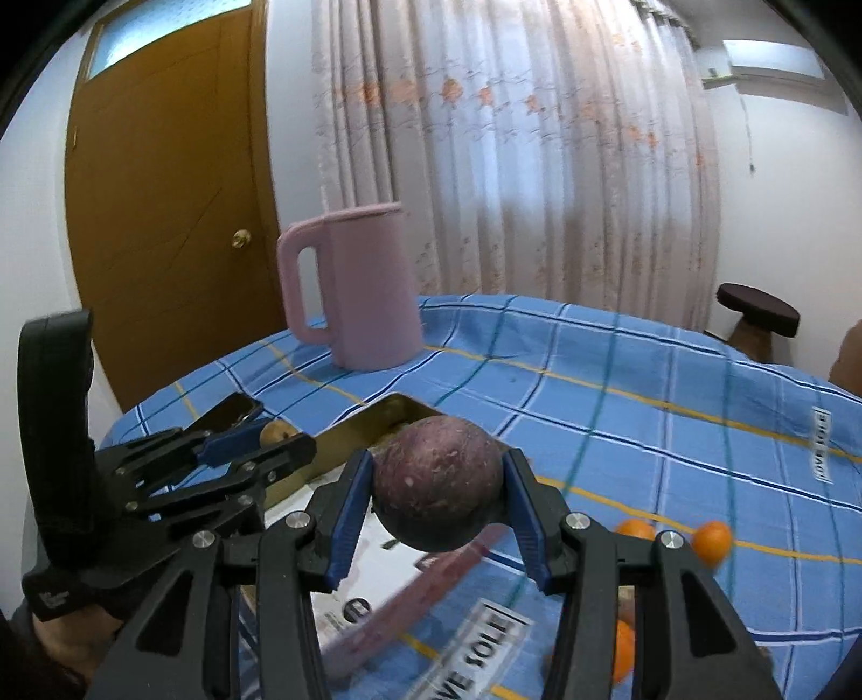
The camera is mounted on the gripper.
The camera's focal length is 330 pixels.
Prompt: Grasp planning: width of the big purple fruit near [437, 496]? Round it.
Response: 4cm

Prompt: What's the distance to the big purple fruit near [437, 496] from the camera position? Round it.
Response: 9cm

